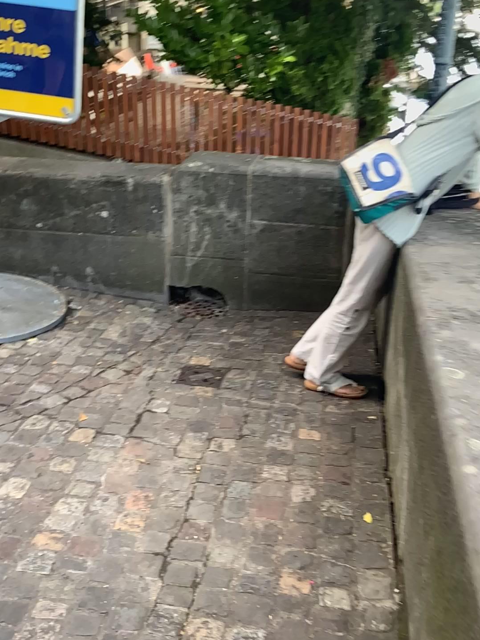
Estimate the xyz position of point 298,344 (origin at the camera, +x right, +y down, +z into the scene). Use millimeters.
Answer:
(266, 112, 3267)

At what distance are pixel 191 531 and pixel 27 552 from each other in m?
0.49

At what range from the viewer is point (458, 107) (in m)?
2.59

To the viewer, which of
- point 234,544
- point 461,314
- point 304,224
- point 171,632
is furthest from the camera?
point 304,224

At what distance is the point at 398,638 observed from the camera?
5.71 ft

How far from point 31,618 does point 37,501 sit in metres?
0.50

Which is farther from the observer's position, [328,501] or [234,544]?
[328,501]

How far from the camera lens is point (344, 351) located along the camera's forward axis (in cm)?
314

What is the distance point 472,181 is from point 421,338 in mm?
1058

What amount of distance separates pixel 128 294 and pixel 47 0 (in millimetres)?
1678

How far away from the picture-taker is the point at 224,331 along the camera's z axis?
3778 mm

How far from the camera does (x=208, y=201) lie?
3.95 metres

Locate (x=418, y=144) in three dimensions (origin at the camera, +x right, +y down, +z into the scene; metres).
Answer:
(0.65, -0.64, 2.59)

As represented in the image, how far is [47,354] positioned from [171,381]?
25.3 inches

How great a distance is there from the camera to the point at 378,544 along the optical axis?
7.23 feet

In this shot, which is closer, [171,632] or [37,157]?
[171,632]

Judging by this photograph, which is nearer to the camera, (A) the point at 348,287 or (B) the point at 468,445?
(B) the point at 468,445

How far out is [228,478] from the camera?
2505 millimetres

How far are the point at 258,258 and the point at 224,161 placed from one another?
57cm

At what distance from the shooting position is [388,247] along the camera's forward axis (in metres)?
2.67

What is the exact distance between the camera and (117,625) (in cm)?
187

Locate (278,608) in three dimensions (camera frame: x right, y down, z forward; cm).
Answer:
(10, 77, 195)

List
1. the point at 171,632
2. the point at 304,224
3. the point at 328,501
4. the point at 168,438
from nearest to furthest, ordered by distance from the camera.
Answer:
the point at 171,632
the point at 328,501
the point at 168,438
the point at 304,224
